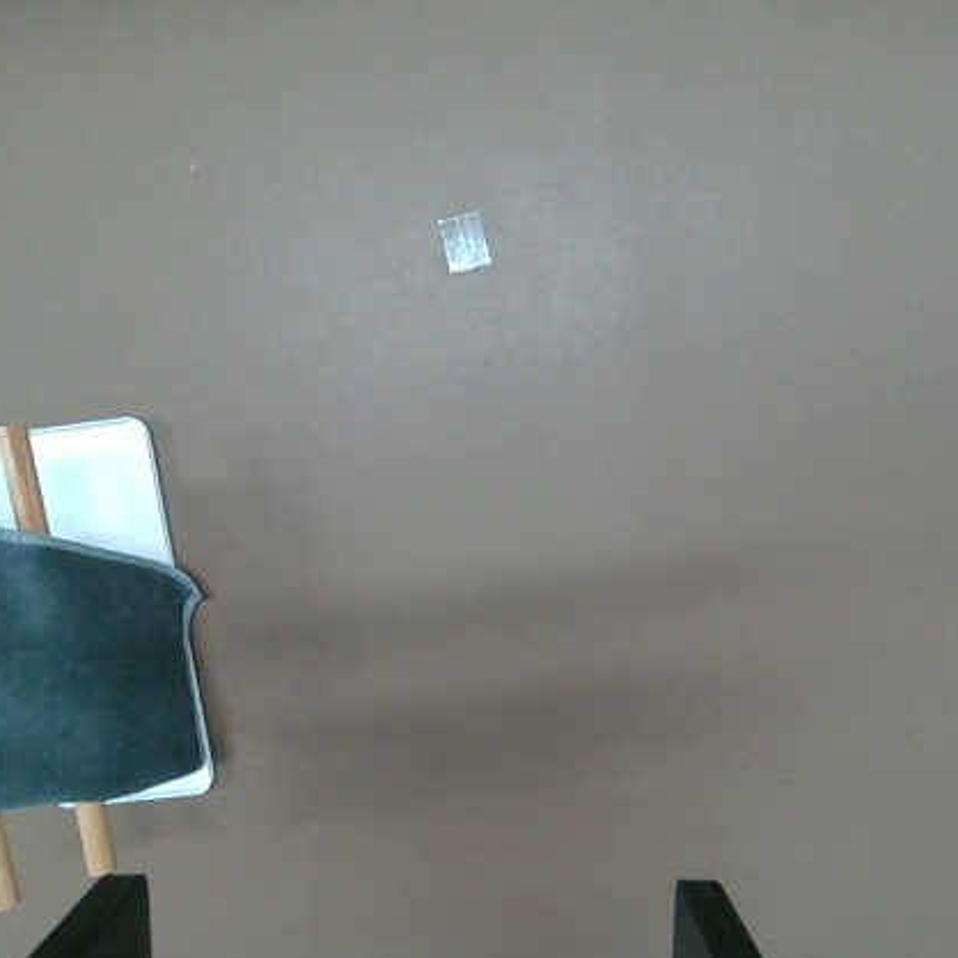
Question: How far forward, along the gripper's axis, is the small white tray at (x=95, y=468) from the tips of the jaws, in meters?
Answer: Roughly 0.376m

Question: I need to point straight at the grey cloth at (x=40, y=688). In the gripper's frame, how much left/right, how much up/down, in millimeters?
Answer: Left by 204mm, down by 25mm

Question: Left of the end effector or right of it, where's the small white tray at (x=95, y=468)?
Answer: Left

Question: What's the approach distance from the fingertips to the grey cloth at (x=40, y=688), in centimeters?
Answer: Roughly 27.0cm

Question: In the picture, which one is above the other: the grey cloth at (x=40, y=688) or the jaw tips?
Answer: The grey cloth at (x=40, y=688)

